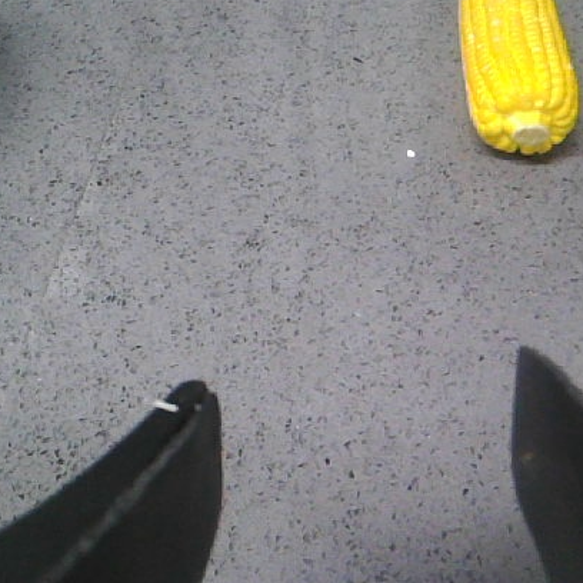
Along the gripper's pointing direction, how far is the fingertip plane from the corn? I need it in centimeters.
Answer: Approximately 23.3cm
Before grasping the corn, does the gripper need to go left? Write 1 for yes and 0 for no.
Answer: 0
